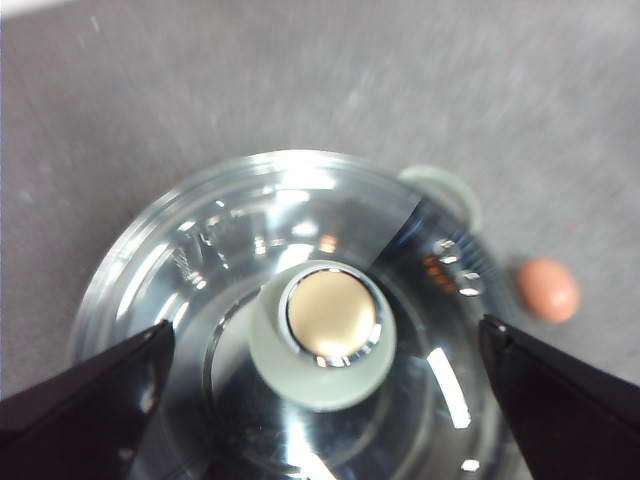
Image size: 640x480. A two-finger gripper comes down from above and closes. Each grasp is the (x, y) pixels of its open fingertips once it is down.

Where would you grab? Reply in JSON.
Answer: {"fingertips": [[507, 257], [567, 336]]}

